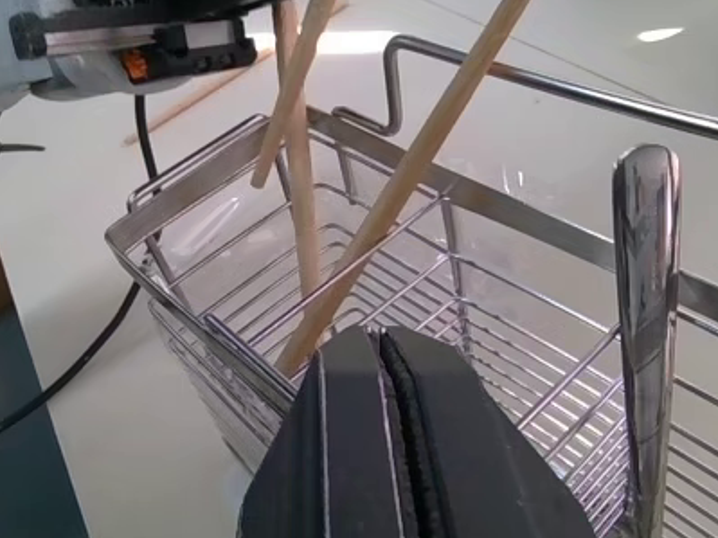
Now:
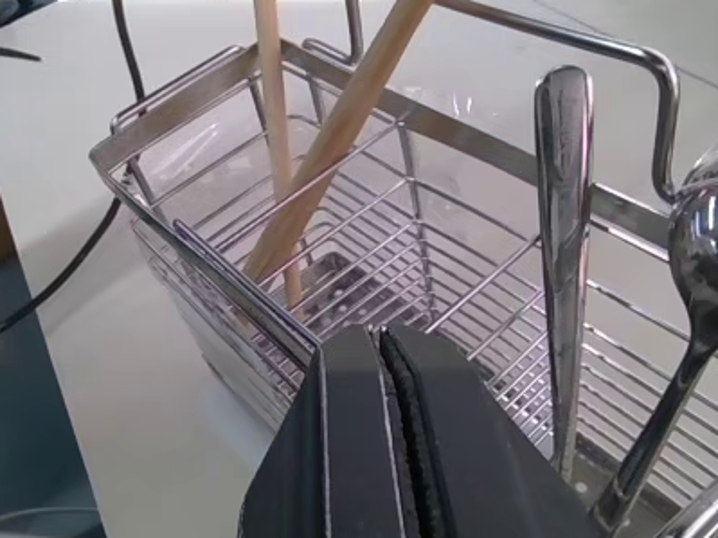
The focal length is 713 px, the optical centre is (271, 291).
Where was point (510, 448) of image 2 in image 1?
on the gripper
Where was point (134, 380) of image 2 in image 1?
[147, 461]
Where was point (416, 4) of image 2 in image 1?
[471, 76]
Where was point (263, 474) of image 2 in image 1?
on the gripper
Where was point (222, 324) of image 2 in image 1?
[251, 416]
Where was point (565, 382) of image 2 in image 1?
[650, 489]
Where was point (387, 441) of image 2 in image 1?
on the gripper
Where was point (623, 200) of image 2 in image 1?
out of view
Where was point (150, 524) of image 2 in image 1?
out of view
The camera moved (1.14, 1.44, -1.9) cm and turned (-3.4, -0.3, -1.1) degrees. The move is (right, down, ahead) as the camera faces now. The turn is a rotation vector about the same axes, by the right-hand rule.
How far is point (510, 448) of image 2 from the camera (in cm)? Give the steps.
Match in image 1: it moves with the camera, so can't triangulate
Depth ≈ 6.8 cm
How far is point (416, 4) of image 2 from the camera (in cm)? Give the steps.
Match in image 1: (471, 76)
Lens distortion: small
With the camera's turn undone = (471, 76) rotated by (3.4, 0.3, 1.1) degrees = (484, 33)
Shift in x = 484 − 416 = 68 px
Pixels from centre = 484 − 271 = 213 px
Depth = (focal length × move right − pixels from centre × move ahead) ÷ shift = (713 × 1.14 − 213 × (-1.9)) ÷ 68 = (812.82 − (-404.7)) ÷ 68 = 1217.52 ÷ 68 = 17.9 cm
